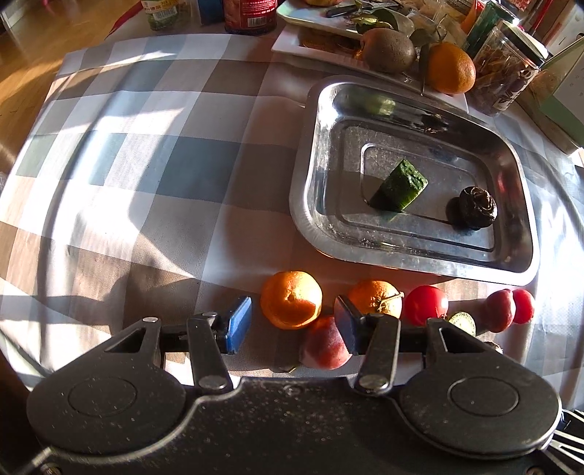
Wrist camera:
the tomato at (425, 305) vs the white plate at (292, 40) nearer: tomato
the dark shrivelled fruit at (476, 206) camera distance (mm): 210
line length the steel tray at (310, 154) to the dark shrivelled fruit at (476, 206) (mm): 160
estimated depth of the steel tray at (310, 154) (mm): 198
